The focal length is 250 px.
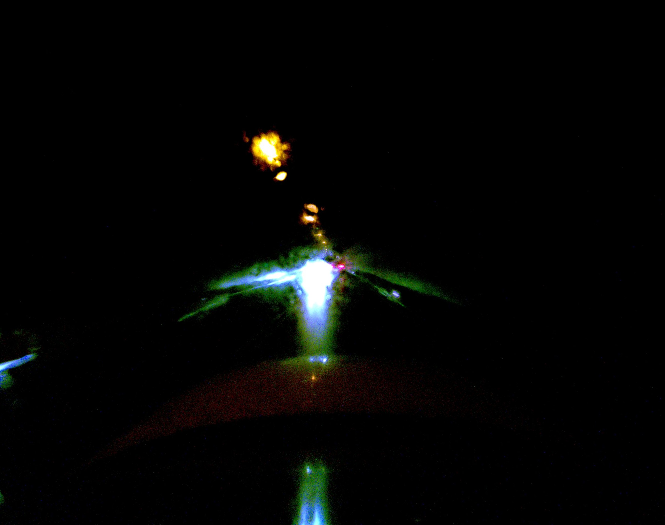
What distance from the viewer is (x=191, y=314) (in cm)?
411

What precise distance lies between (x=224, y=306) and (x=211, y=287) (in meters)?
0.78

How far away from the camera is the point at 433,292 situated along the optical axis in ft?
29.7

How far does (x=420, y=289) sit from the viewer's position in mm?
10457

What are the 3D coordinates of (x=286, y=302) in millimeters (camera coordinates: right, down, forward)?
(-1831, 1483, 8971)

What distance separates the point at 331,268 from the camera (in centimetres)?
2968

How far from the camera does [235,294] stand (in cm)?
582

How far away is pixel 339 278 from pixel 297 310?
21324 millimetres

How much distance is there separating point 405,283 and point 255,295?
862 cm

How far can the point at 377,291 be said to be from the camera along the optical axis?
1242cm

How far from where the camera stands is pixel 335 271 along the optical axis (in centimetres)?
2968

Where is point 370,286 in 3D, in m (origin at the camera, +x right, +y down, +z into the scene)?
(1.98, 1.50, 14.82)

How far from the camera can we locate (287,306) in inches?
346

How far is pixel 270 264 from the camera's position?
24748mm

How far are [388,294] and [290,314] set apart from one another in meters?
4.31

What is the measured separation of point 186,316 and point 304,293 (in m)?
8.35

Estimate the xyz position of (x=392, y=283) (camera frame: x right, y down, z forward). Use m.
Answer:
(3.24, 1.32, 14.66)

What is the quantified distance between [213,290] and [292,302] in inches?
202
